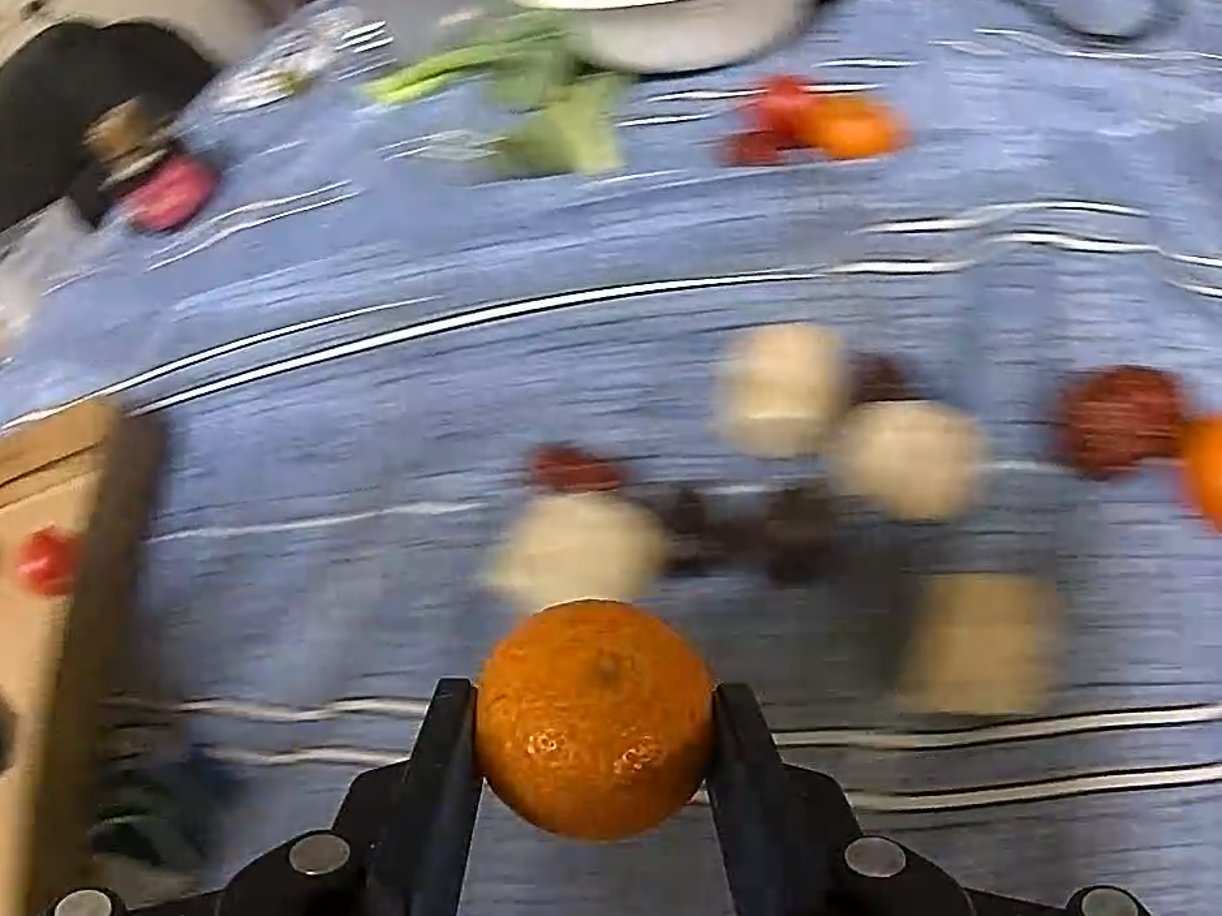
[request] To put the red tomato seen at column 44, row 568 at the image centre by turning the camera, should the camera turn right or left?
[reply] Left.
[request] Which is horizontally closer to the left edge of the image, the red tomato seen at column 44, row 568 or the mandarin seen at column 594, row 709?
[reply] The red tomato.
[request] If pixel size alone were used to judge real size, would that method overestimate or underestimate the mandarin seen at column 594, row 709 relative to the red tomato seen at column 44, row 568?
[reply] Overestimate.
